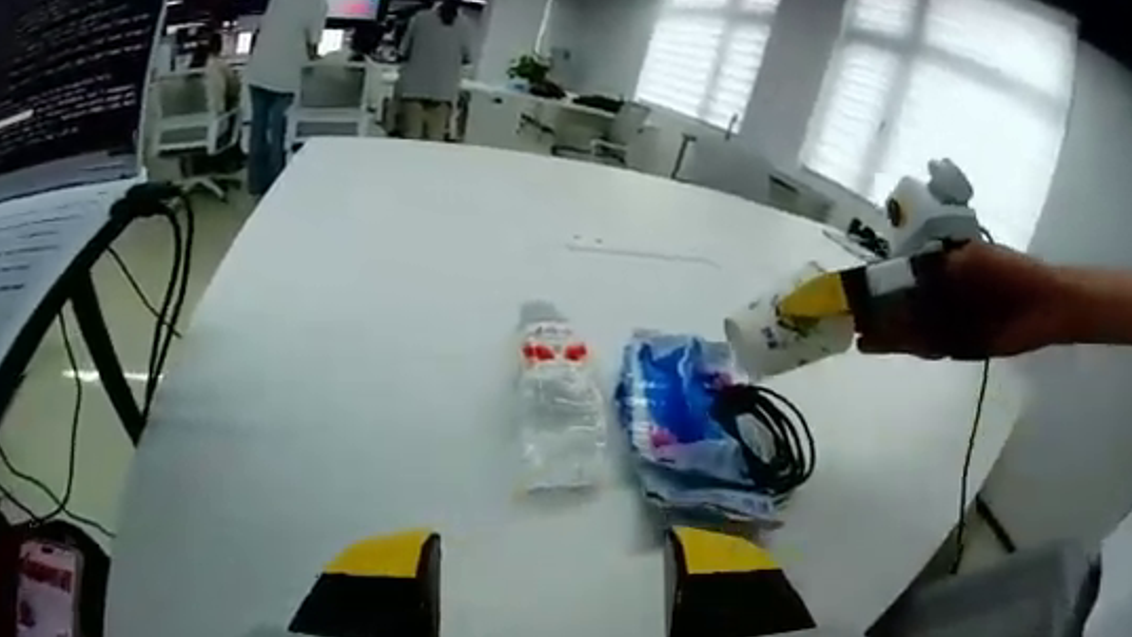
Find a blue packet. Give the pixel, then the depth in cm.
(681, 433), 31.3cm
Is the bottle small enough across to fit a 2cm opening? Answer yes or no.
No.
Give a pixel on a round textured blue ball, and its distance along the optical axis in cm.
I don't see a round textured blue ball.
